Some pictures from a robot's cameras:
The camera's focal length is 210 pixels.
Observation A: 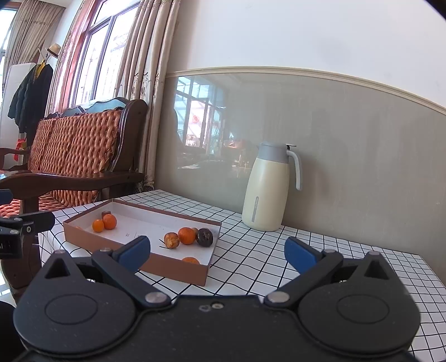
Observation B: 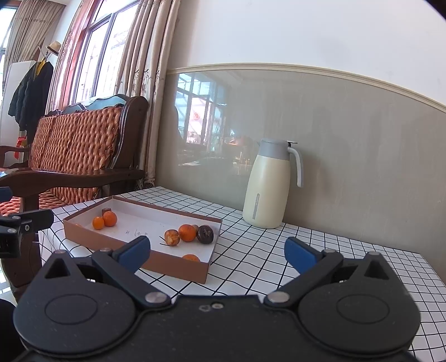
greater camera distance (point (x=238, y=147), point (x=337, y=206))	Point (x=238, y=147)
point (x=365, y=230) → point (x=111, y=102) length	1.256 m
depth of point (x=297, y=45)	0.614 m
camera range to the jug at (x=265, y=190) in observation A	0.599 m
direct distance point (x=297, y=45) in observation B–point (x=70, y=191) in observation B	1.243 m
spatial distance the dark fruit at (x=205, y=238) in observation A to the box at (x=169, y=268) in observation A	0.146 m
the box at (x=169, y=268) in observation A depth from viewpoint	0.336 m
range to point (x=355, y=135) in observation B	0.570 m
